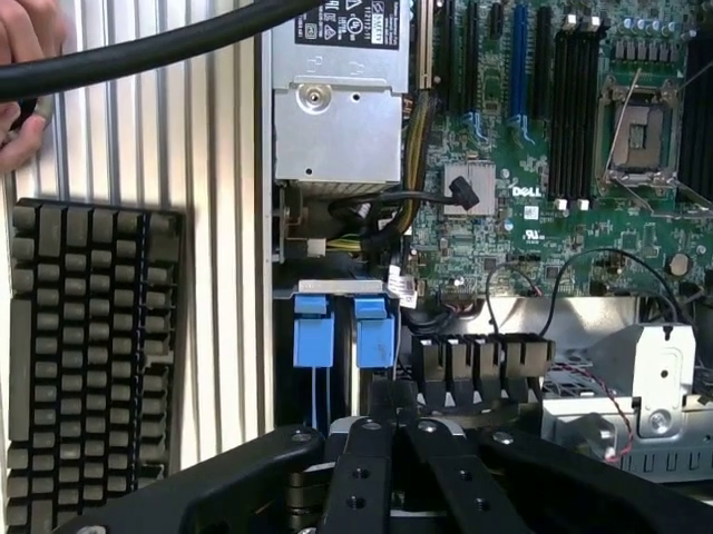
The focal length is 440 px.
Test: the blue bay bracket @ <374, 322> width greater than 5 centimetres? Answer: no
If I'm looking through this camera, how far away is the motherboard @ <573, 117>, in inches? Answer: approximately 14.9 inches
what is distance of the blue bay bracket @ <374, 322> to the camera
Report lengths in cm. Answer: approximately 23.8 centimetres
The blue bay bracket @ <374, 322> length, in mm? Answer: approximately 39 millimetres
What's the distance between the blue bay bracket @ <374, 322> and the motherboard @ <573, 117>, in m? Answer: approximately 0.280 metres
